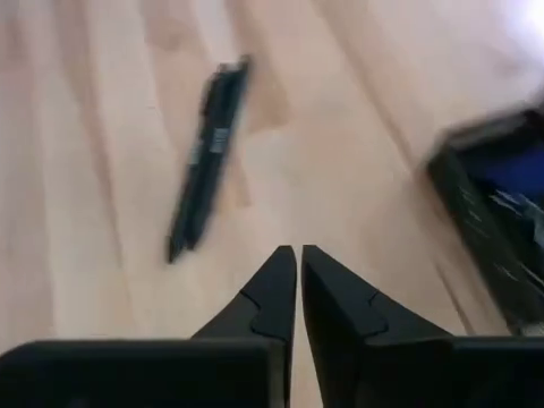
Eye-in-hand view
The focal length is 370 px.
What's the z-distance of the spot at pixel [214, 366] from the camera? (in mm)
35
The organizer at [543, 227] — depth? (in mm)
186
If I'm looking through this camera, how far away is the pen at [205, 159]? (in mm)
238
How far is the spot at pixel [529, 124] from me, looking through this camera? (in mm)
199
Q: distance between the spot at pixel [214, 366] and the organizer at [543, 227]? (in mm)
208
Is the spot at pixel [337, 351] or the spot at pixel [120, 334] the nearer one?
spot at pixel [337, 351]
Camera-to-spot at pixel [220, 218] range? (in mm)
231
